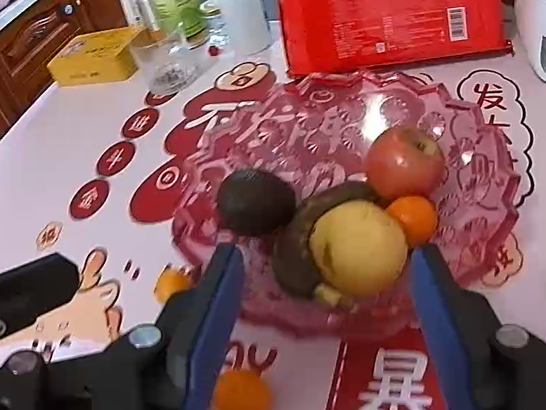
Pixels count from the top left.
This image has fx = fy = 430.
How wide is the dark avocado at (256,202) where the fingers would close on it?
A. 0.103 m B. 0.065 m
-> B
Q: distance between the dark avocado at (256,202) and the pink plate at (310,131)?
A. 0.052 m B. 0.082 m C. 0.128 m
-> C
